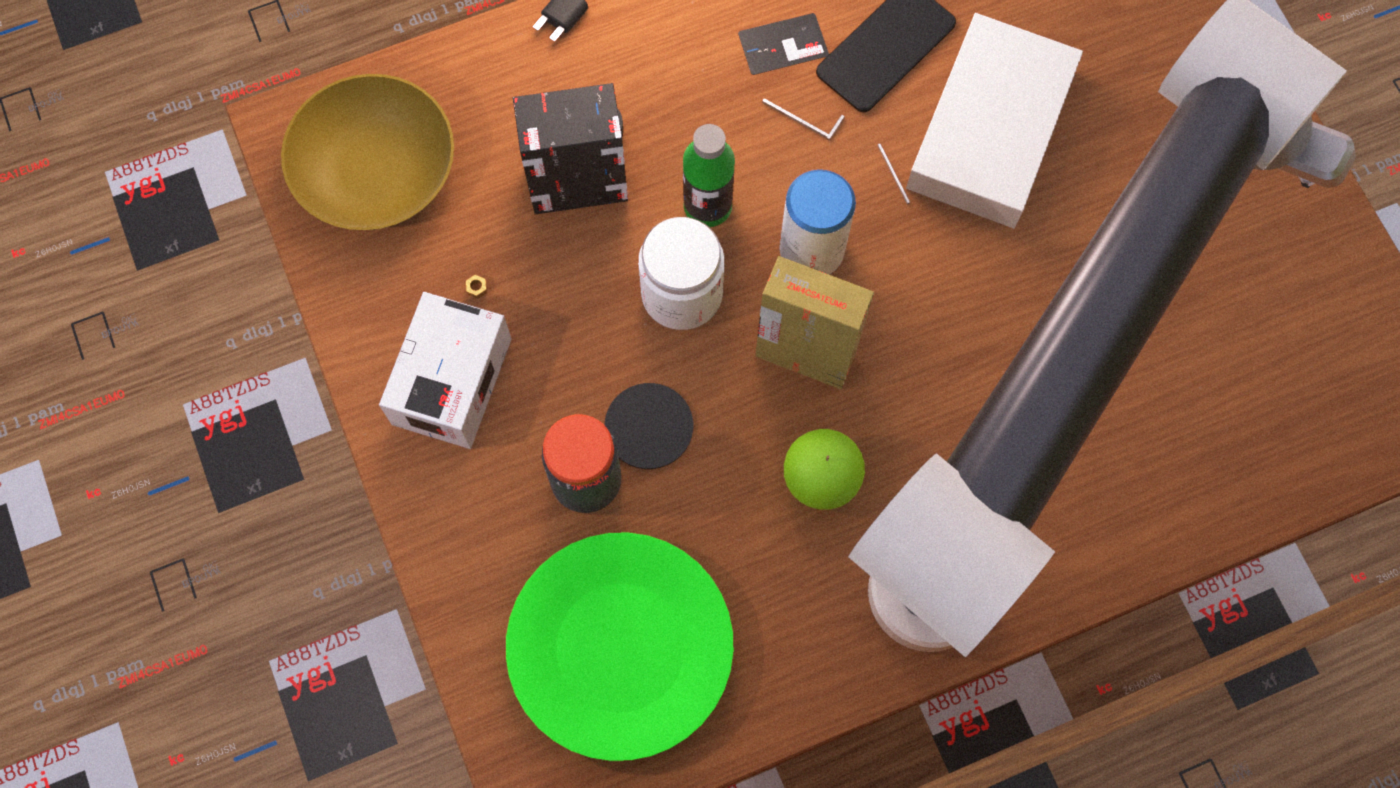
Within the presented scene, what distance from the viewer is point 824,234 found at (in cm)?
147.0

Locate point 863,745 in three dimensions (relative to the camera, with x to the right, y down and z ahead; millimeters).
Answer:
(214, 459, 2046)

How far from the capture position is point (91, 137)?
7.564 feet

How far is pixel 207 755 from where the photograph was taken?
2.04 meters

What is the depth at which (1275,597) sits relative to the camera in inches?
82.97

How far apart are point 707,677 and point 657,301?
1.175 ft

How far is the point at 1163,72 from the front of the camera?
165.3cm

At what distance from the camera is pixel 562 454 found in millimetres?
1405

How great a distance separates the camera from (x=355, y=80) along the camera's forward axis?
1.60 meters

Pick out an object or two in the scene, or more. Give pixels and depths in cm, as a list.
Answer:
- bottle (708, 176): 149.2 cm

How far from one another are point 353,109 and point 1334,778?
1484 mm

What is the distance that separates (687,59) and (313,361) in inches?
32.34

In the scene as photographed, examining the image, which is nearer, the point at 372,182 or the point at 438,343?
the point at 438,343

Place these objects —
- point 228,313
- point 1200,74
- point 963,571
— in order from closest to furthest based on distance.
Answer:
point 963,571, point 1200,74, point 228,313

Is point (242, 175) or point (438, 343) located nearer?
point (438, 343)

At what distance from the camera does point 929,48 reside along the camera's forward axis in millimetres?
1652

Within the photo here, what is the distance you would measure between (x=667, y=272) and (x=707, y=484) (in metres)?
0.21

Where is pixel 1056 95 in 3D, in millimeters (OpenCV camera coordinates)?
(363, -304, 1596)
